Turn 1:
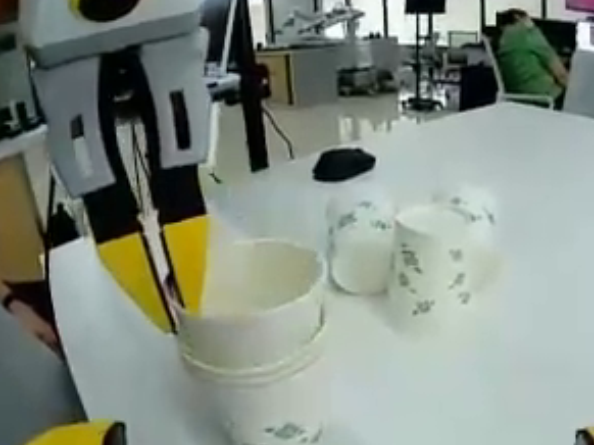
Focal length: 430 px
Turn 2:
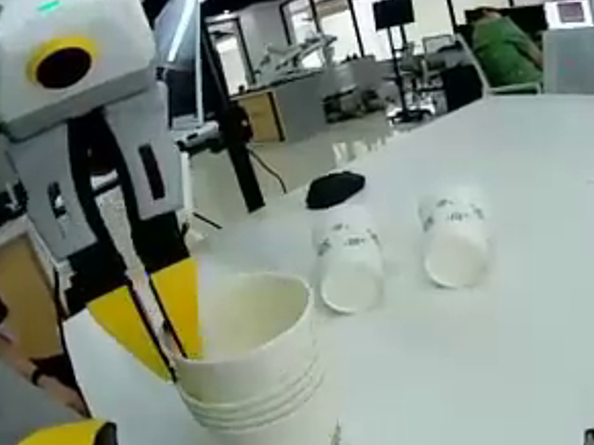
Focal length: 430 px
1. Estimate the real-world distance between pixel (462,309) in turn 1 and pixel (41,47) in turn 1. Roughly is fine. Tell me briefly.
I get 32 cm.
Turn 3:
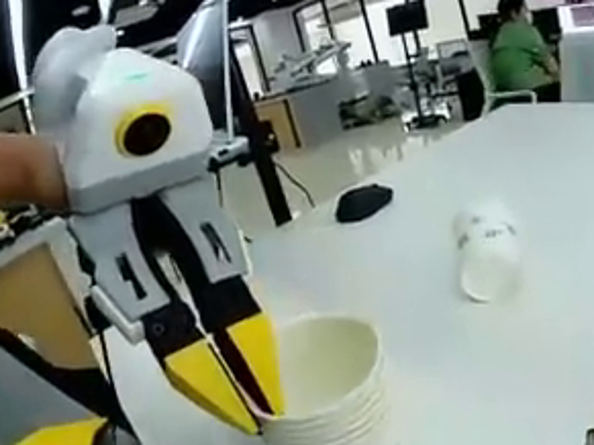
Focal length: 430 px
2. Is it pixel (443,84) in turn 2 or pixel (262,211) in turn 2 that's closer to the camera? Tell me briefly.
Pixel (262,211) in turn 2, it seems.
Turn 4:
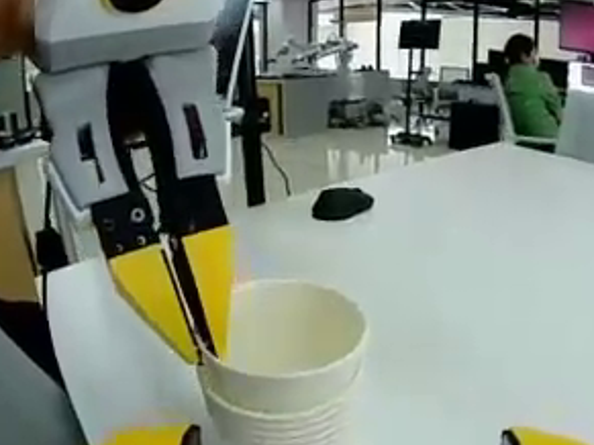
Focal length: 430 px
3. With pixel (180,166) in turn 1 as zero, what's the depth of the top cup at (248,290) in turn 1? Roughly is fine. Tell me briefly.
4 cm farther.
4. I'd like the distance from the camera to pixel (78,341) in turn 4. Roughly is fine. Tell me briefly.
It's about 37 cm away.
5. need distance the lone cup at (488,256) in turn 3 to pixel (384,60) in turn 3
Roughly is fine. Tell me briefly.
My estimate is 540 cm.
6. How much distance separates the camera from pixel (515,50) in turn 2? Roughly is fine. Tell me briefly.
I'd say 193 cm.
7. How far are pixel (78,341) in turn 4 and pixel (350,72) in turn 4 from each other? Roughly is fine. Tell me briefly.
Estimated: 525 cm.
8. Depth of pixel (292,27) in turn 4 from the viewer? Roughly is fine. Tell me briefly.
The depth is 540 cm.
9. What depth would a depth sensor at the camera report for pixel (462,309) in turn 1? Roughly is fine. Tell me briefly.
Looks like 31 cm.
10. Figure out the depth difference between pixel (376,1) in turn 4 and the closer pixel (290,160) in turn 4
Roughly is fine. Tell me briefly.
Pixel (376,1) in turn 4 is farther by 121 cm.
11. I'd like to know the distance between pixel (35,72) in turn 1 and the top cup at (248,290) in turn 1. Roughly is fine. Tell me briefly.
Looks like 15 cm.
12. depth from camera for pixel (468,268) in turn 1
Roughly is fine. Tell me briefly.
It's roughly 28 cm from the lens.
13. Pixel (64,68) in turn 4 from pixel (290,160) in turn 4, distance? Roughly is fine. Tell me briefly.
Close to 382 cm.
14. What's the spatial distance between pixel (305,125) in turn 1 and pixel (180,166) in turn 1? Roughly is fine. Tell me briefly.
About 387 cm.
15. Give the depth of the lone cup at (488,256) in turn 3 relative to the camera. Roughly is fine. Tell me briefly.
35 cm.
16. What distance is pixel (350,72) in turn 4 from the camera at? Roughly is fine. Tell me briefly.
515 cm from the camera.
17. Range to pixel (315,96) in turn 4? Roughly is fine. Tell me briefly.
Maybe 501 cm.
